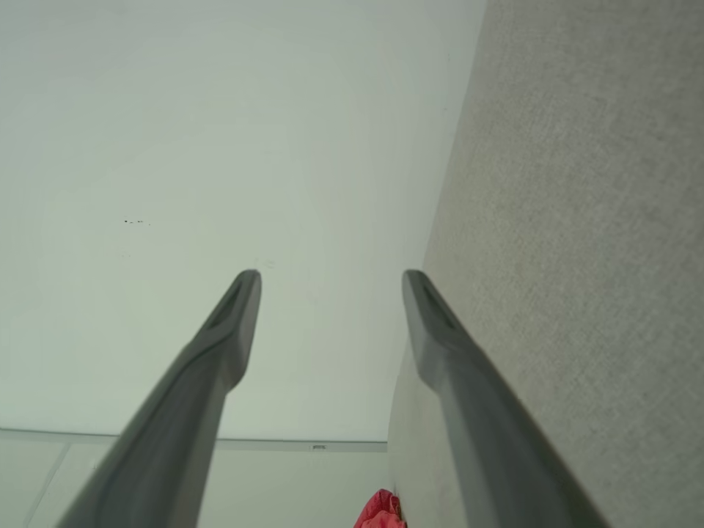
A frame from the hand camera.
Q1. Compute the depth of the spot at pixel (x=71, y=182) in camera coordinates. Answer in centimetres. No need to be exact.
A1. 59 cm

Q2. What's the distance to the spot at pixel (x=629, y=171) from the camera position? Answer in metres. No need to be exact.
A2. 0.16 m

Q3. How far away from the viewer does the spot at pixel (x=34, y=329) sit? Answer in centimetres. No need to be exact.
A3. 79 cm

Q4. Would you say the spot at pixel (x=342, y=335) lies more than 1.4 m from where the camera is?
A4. nope

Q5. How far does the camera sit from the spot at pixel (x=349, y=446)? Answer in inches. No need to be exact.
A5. 46 in

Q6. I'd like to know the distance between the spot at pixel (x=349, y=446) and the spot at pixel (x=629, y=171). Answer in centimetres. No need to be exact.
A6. 119 cm

